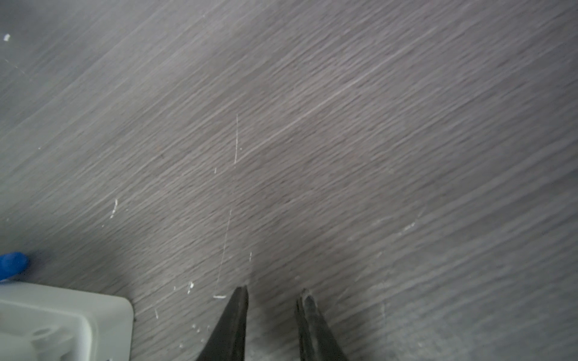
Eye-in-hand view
Input: Which of the white box at [62, 319] and the spot at [222, 25] is at the front, depth-wise?
Output: The white box at [62, 319]
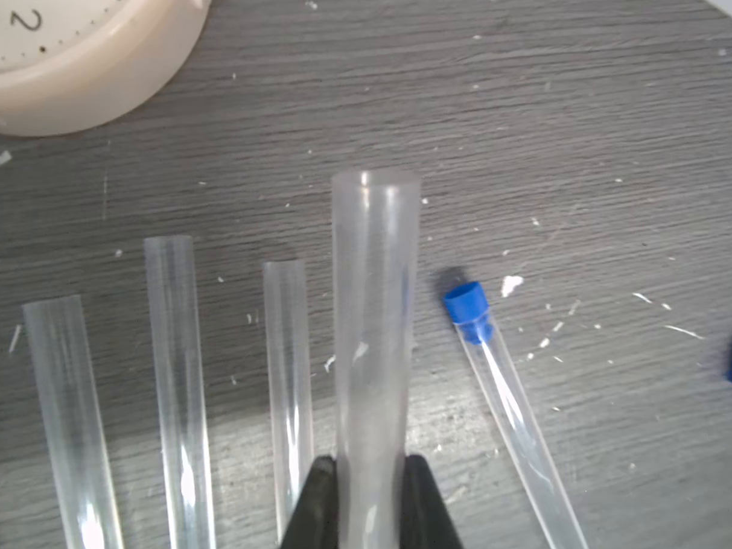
Input: Which of the blue stopper at [466, 305] and the spot at [657, 415] is at the front, depth-wise?
Output: The blue stopper at [466, 305]
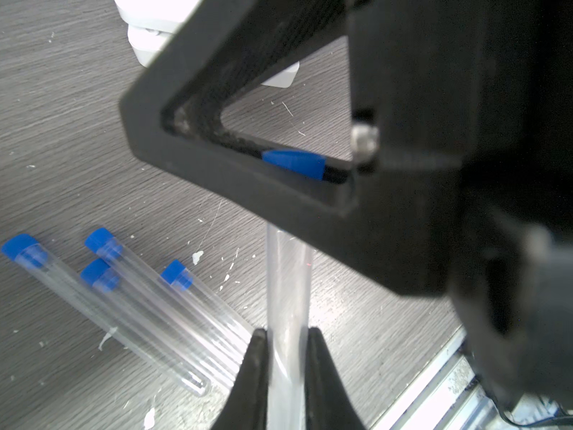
Input: Which of the spot at [468, 407] and the spot at [77, 115] is at the front, depth-wise?
Output: The spot at [77, 115]
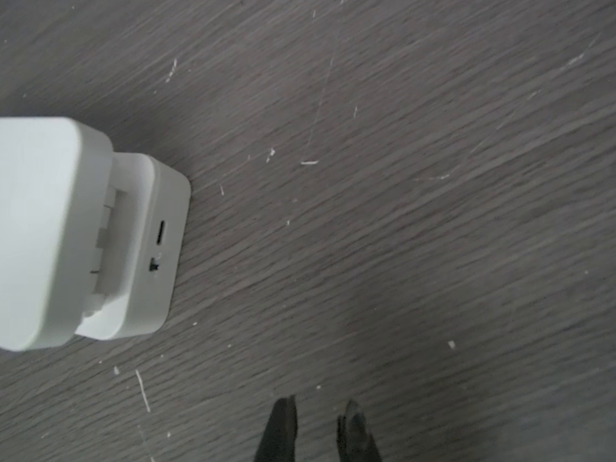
Input: Which of the spot at [161, 9] and the spot at [359, 341] is at the front, depth-wise?
Output: The spot at [359, 341]
